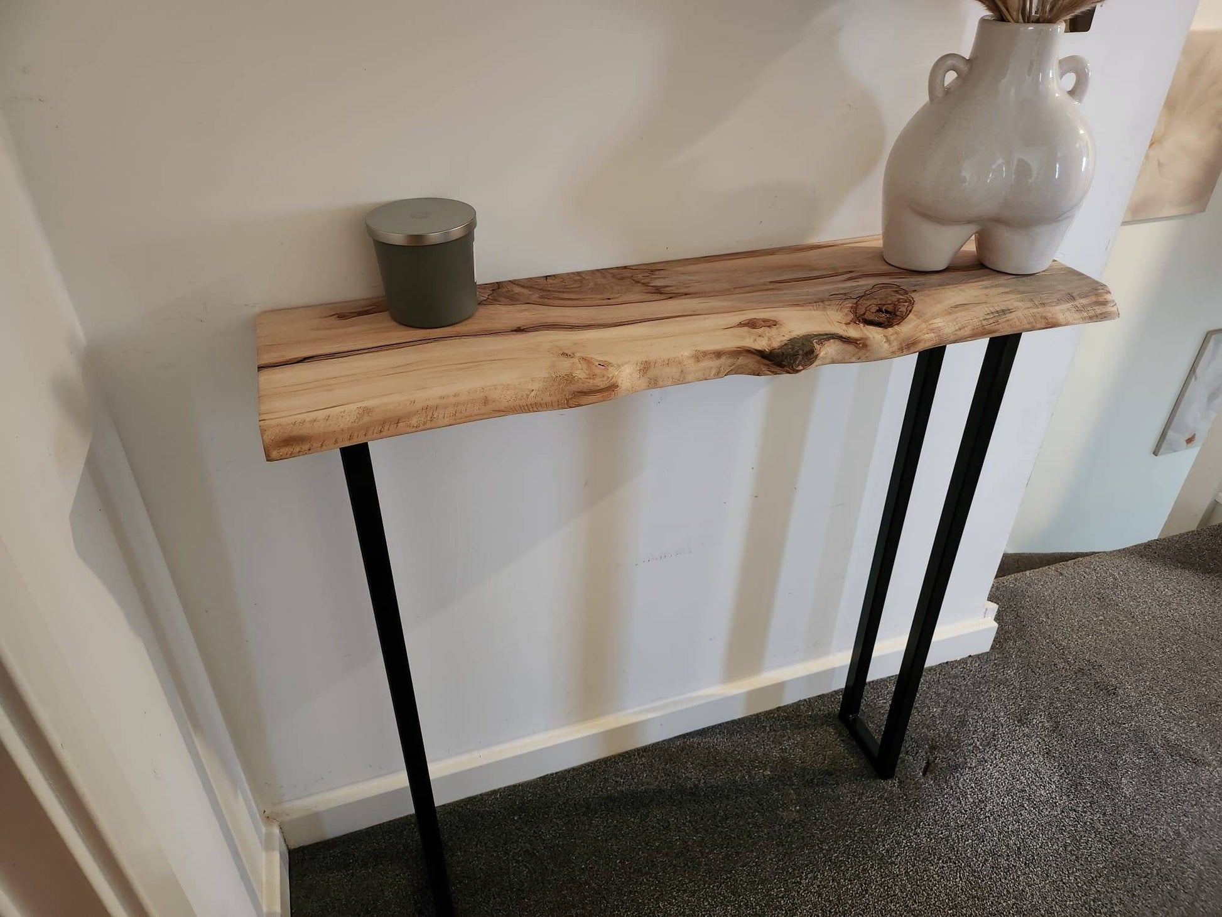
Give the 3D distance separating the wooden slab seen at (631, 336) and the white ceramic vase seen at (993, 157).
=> about 14.4 inches
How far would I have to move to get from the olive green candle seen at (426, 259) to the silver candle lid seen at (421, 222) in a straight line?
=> about 1.3 inches
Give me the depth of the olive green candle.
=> about 34.8 inches
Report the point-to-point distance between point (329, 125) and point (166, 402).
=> about 11.8 inches
